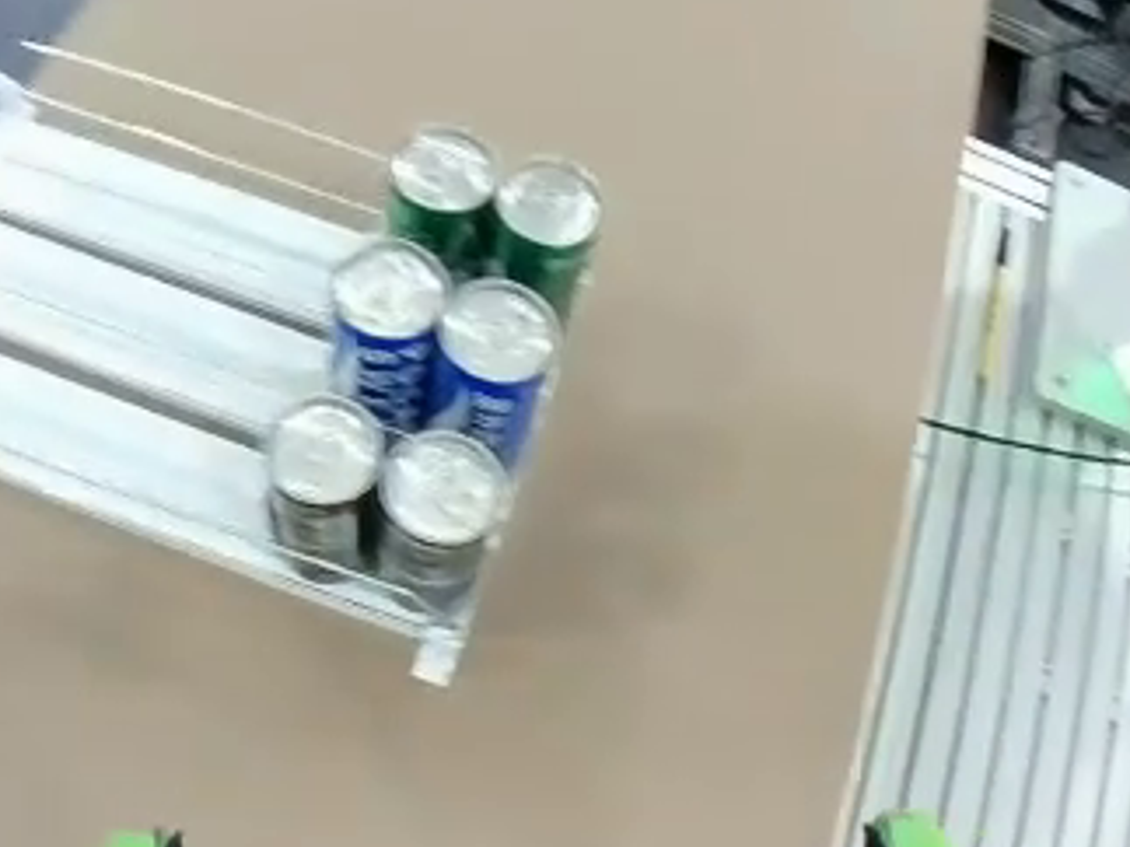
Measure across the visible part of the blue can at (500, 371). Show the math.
Real size: about 5.1 cm
Endpoints: (438, 350), (544, 386)
Size in pixels = sqrt((544 - 438)^2 + (386 - 350)^2) = 112 px
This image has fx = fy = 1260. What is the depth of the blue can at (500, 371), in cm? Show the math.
Distance from the camera = focal length * real size / size in pixels = 1260 * 5.1 / 112 = 57.4 cm
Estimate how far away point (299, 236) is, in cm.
71.3
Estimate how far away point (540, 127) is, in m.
0.779
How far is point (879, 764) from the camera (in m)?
0.783
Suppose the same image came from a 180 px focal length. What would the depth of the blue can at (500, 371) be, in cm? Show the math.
Distance from the camera = focal length * real size / size in pixels = 180 * 5.1 / 112 = 8.2 cm
